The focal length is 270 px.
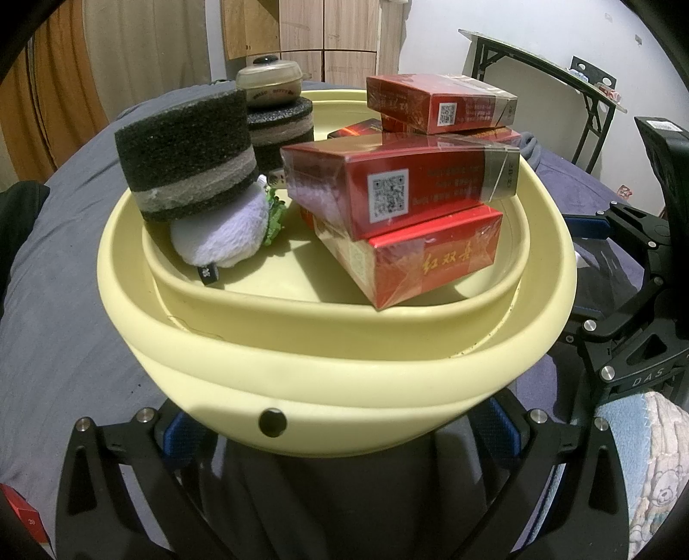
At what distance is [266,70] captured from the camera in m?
0.118

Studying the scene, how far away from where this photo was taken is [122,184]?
192 mm

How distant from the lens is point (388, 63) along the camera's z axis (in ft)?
4.374

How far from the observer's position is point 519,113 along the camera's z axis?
4.157 ft

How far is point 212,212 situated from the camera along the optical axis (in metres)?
0.110

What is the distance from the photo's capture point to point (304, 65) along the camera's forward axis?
1.289 m
